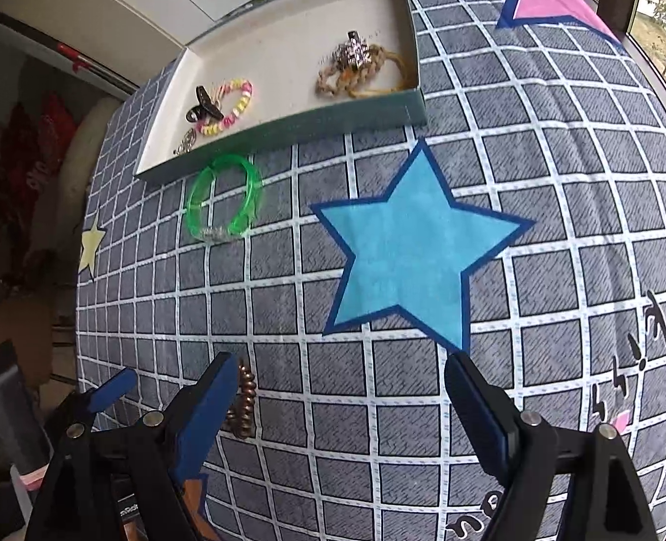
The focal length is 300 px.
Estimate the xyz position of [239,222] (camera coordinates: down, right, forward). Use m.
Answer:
(-0.036, -0.070, 0.217)

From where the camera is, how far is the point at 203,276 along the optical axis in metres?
0.237

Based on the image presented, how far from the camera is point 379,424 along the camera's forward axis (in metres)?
0.163

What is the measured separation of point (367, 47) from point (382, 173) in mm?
106

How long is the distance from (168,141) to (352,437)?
0.355 meters

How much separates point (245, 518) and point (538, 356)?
0.261 meters

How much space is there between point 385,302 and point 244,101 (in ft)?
0.720

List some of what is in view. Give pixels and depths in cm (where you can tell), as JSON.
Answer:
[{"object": "pink-yellow bead bracelet", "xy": [236, 106]}, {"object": "braided rope bracelet", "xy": [354, 69]}, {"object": "green bangle", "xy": [223, 197]}, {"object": "blue star", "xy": [413, 256], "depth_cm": 17.1}, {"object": "shallow tray", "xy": [300, 123], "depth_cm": 18.9}]

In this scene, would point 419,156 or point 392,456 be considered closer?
point 392,456

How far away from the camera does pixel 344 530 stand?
15.7cm

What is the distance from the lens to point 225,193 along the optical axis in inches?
9.54

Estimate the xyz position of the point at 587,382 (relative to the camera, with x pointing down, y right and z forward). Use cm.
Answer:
(6.2, 14.2, 11.6)

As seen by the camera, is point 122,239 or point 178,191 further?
point 122,239

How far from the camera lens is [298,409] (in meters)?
0.186

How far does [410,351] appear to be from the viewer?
164 mm

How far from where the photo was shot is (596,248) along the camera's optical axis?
0.408ft

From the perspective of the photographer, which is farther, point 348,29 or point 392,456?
point 348,29

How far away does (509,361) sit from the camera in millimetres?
140
